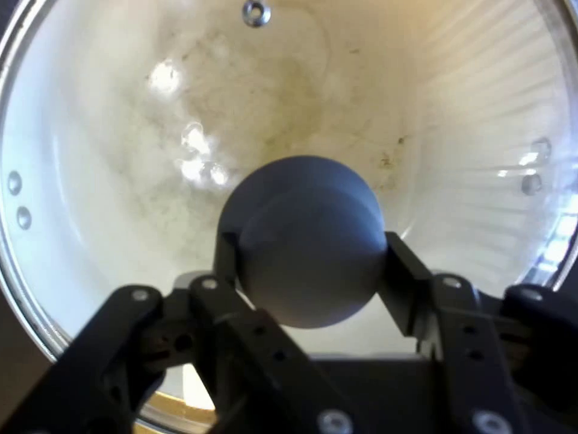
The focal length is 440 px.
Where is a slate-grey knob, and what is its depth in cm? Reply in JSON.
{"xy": [312, 257], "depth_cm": 14.8}
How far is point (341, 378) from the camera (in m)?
0.090
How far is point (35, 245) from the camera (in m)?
0.206
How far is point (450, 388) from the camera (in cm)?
7.8
